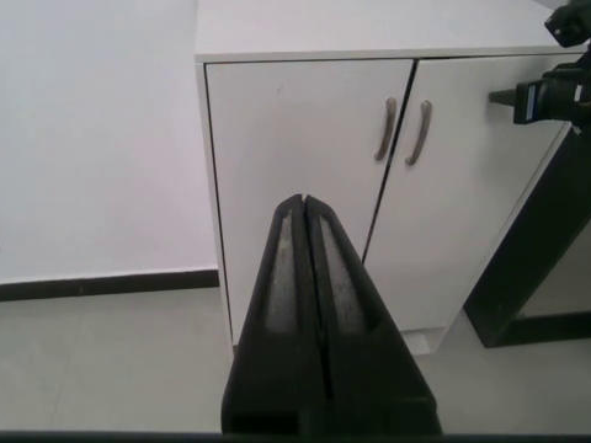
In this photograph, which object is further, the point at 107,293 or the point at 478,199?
the point at 107,293

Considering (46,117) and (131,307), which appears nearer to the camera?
(46,117)

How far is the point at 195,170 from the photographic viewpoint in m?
0.921

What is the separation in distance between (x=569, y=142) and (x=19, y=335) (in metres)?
1.386

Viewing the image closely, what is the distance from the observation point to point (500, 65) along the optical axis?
539 mm

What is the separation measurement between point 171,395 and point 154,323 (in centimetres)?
21.5

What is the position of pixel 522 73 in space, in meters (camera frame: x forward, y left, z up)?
(0.551, -0.298, 0.196)

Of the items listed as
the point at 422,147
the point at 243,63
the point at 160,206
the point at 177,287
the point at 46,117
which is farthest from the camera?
the point at 177,287

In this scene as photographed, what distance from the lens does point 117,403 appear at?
0.957 meters

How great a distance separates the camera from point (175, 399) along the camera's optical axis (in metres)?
0.975

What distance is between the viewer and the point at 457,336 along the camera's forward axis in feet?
3.826

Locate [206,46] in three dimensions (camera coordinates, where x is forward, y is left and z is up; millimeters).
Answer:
(462, 103, 202)

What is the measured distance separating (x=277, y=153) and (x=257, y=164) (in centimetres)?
3.2

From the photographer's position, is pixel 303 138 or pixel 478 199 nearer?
pixel 303 138

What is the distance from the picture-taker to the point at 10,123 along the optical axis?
774mm

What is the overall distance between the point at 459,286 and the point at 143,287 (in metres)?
0.841

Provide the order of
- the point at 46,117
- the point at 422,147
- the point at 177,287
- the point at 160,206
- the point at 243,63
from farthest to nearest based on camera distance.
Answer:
the point at 177,287
the point at 160,206
the point at 46,117
the point at 422,147
the point at 243,63

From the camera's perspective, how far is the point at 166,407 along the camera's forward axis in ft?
3.151

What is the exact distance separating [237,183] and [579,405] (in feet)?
3.558

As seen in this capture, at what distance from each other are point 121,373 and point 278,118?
0.827m

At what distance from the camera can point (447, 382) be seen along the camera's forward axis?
107.6cm

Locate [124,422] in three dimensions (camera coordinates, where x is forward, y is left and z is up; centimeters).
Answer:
(92.7, 40.5, -47.8)

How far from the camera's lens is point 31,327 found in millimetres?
1067
